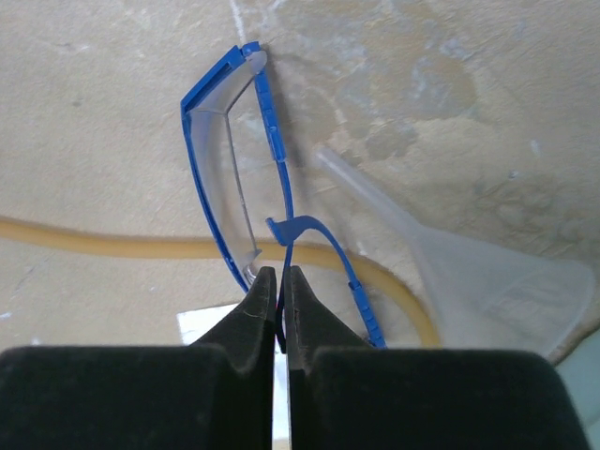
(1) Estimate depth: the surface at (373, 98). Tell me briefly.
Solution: Close to 159 millimetres.
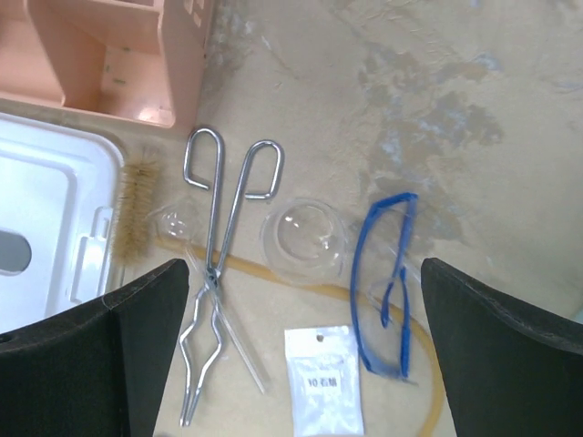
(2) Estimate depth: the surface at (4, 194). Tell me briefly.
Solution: Close to 327 millimetres.
